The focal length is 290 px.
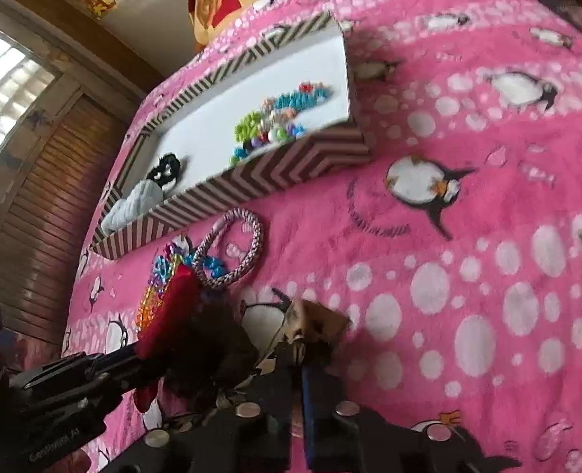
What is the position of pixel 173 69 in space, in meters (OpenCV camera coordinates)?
(-0.378, -0.569, 0.801)

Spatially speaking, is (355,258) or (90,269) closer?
(355,258)

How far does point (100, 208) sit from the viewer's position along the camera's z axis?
432mm

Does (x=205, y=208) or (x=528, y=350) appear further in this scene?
(x=205, y=208)

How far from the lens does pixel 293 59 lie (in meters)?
0.300

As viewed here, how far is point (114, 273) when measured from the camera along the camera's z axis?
0.305 metres

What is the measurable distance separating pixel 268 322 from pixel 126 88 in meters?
0.905

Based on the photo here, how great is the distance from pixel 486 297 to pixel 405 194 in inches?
2.72

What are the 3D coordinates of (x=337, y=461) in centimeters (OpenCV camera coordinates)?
(1.2, 5.8, 5.9)

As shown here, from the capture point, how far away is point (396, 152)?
164mm

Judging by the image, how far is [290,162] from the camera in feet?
0.571

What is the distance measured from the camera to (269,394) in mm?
83

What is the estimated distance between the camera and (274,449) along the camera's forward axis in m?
0.062

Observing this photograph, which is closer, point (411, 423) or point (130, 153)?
point (411, 423)

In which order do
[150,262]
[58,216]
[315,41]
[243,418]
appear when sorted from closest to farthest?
[243,418], [150,262], [315,41], [58,216]

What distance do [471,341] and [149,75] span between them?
1.030 metres

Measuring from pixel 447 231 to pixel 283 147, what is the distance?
9.9 centimetres

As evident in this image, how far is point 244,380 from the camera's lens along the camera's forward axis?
13.2 cm

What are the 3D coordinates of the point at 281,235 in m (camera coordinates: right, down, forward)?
(-0.006, -0.001, 0.182)

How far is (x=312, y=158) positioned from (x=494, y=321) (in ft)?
0.426

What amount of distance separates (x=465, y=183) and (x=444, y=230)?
1.19 inches

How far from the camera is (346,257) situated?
0.490 ft

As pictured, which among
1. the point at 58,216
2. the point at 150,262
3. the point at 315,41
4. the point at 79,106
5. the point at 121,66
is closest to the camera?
the point at 150,262
